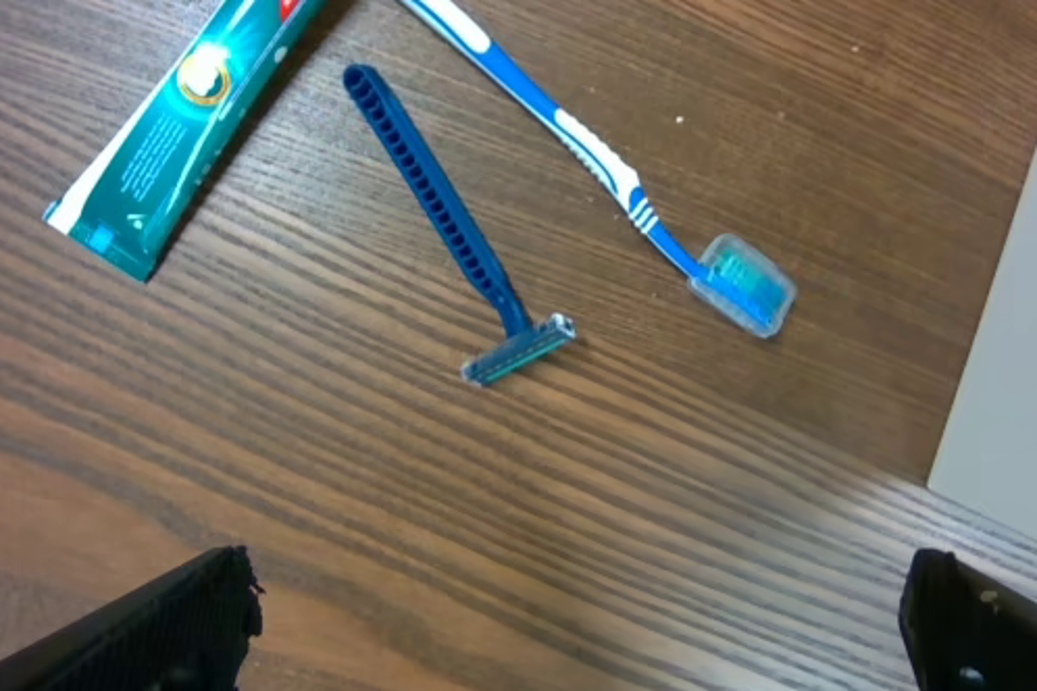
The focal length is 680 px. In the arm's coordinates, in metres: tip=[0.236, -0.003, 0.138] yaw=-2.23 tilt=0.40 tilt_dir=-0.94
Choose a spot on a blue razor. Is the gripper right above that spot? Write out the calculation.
Blue razor: at (532, 340)
Going straight down, the gripper lands at: (531, 407)
Error right in the image ≈ 0.000 m
Error up in the image ≈ 0.025 m
Image right, in the arm's axes = (cos(yaw), sin(yaw)) = (cos(-2.23), sin(-2.23)) = (-0.612, -0.790)
Image up, in the arm's axes = (-sin(yaw), cos(yaw)) = (0.790, -0.612)
Move = error right * image right + error up * image up = 0.000 * (-0.612, -0.790) + 0.025 * (0.790, -0.612) = (0.020, -0.015) m
Goal = tip + move = (0.236, -0.003) + (0.020, -0.015) = (0.256, -0.018) m
Length of the move = sqrt(0.020^2 + (-0.015)^2) = 0.025 m
Lined up (within 0.02 m)? 0.025 >= 0.02, so no
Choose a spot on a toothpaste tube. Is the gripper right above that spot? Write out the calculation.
Toothpaste tube: at (119, 207)
Going straight down, the gripper lands at: (531, 407)
Error right in the image ≈ -0.133 m
Error up in the image ≈ 0.067 m
Image right, in the arm's axes = (cos(yaw), sin(yaw)) = (cos(-2.23), sin(-2.23)) = (-0.612, -0.790)
Image up, in the arm's axes = (-sin(yaw), cos(yaw)) = (0.790, -0.612)
Move = error right * image right + error up * image up = -0.133 * (-0.612, -0.790) + 0.067 * (0.790, -0.612) = (0.134, 0.064) m
Goal = tip + move = (0.236, -0.003) + (0.134, 0.064) = (0.370, 0.061) m
Length of the move = sqrt(0.134^2 + 0.064^2) = 0.148 m
Lined up (within 0.02 m)? 0.148 >= 0.02, so no
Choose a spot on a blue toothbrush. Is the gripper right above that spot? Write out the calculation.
Blue toothbrush: at (740, 282)
Going straight down, the gripper lands at: (531, 407)
Error right in the image ≈ 0.073 m
Error up in the image ≈ 0.046 m
Image right, in the arm's axes = (cos(yaw), sin(yaw)) = (cos(-2.23), sin(-2.23)) = (-0.612, -0.790)
Image up, in the arm's axes = (-sin(yaw), cos(yaw)) = (0.790, -0.612)
Move = error right * image right + error up * image up = 0.073 * (-0.612, -0.790) + 0.046 * (0.790, -0.612) = (-0.008, -0.086) m
Goal = tip + move = (0.236, -0.003) + (-0.008, -0.086) = (0.228, -0.089) m
Length of the move = sqrt((-0.008)^2 + (-0.086)^2) = 0.086 m
Lined up (within 0.02 m)? 0.086 >= 0.02, so no
